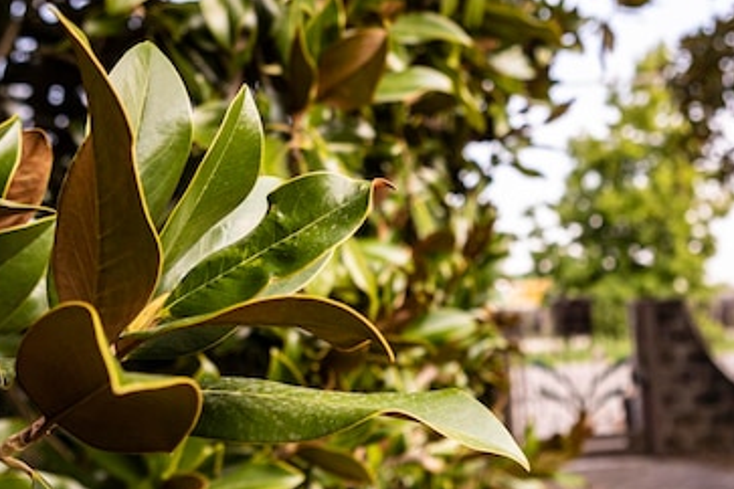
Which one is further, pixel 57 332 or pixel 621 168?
pixel 621 168

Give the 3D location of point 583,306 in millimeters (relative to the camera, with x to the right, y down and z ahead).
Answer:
(2598, 742, 11421)

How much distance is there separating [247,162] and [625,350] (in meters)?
11.7

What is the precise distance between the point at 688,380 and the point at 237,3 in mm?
9818

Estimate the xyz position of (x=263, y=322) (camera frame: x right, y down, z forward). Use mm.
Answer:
(-50, 38, 464)

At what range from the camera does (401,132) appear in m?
1.37

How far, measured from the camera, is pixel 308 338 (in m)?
1.13

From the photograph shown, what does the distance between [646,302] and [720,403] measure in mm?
1303

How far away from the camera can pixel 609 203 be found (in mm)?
14636

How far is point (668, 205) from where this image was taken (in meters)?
14.9

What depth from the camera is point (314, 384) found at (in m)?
1.11

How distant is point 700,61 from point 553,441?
6.70 metres

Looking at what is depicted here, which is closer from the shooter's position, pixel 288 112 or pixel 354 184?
pixel 354 184

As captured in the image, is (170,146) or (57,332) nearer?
(57,332)

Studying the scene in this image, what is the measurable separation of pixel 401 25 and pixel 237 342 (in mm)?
435

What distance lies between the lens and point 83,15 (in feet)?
4.58

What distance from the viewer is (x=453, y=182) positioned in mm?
1699

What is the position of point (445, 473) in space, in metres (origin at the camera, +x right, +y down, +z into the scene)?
(0.12, 0.36, 1.48)

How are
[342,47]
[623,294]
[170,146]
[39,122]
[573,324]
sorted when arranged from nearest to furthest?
1. [170,146]
2. [342,47]
3. [39,122]
4. [573,324]
5. [623,294]

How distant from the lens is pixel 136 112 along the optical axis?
1.67 feet

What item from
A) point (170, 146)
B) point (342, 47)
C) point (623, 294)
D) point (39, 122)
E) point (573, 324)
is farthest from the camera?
point (623, 294)

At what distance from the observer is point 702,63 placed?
7.65 meters

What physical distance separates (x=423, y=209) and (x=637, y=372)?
9248mm
